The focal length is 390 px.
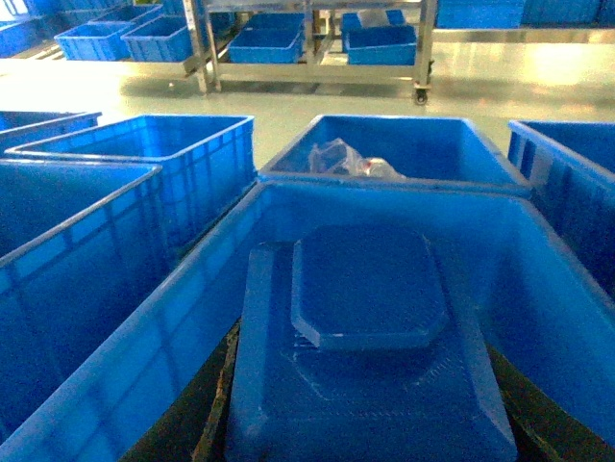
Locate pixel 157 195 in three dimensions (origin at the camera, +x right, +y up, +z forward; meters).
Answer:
(-0.227, 0.064, 0.556)

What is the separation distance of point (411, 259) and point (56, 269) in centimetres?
40.6

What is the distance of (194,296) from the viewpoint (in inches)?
12.37

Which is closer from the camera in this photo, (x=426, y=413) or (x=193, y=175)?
(x=426, y=413)

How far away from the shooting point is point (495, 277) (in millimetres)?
471

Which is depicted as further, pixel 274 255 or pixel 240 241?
pixel 240 241

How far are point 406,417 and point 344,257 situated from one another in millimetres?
30

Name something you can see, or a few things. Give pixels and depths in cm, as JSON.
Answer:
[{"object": "large blue bin", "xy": [547, 279], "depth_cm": 34.1}]

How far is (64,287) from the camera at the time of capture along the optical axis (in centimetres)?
39.1

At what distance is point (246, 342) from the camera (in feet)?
0.228

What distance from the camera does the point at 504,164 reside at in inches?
21.80

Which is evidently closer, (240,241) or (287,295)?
(287,295)

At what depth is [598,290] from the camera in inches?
11.17

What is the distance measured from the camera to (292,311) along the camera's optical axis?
0.218ft

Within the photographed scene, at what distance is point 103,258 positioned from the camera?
44.8cm

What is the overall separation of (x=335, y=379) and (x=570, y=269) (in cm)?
31.6

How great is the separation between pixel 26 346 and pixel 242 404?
15.18 inches

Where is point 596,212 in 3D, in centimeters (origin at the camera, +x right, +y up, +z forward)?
(36.0, 3.6, 49.5)
